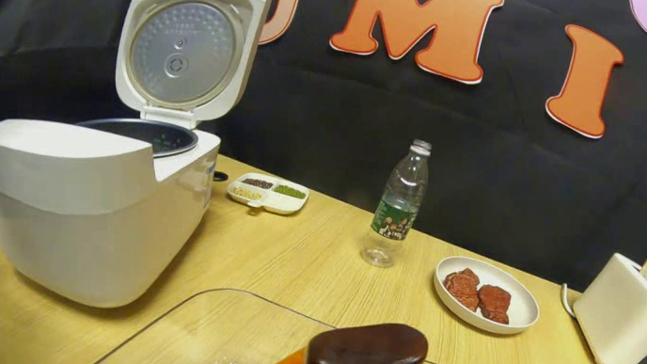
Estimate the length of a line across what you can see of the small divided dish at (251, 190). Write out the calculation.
Physical size: about 17.0 cm
Edge pixels: (229, 184), (306, 201)
Apparent size = sqrt((306 - 229)^2 + (201 - 184)^2) = 79 px
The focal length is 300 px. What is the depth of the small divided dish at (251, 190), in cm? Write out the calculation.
Depth = focal length * physical size / apparent size = 300 * 17.0 / 79 = 64.6 cm
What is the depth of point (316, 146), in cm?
71.7
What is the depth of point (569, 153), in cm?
48.3
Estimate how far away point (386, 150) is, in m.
0.65
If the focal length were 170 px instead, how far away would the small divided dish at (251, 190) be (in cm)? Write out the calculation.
Depth = focal length * physical size / apparent size = 170 * 17.0 / 79 = 36.6 cm
